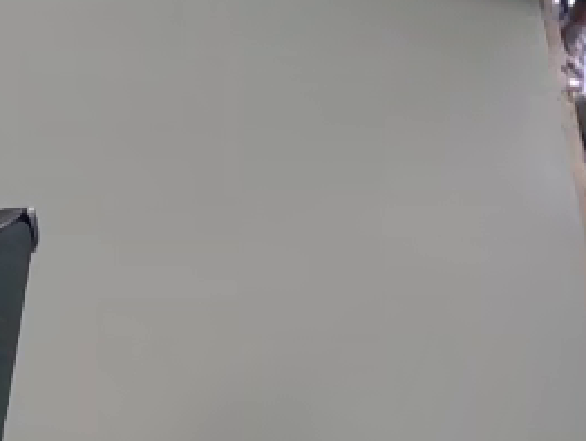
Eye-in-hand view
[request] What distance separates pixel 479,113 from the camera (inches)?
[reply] Its depth is about 11.2in.
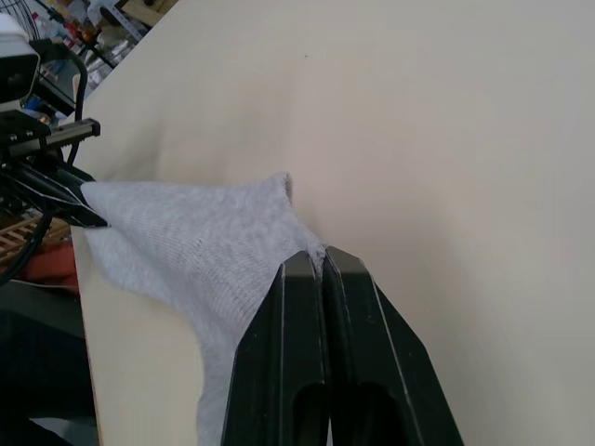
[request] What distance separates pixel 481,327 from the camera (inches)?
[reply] Its depth is about 5.3in.
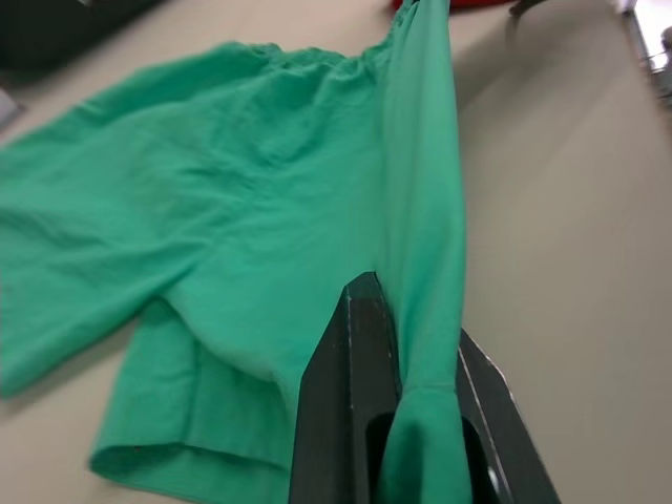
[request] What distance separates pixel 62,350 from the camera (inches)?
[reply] Its depth is about 8.6in.
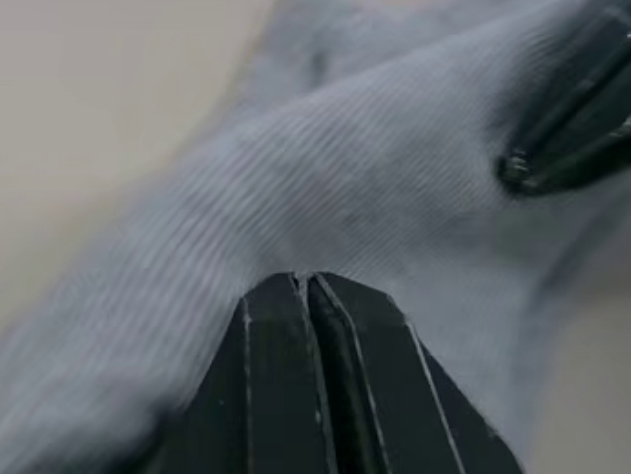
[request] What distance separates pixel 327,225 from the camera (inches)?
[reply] Its depth is about 4.2in.
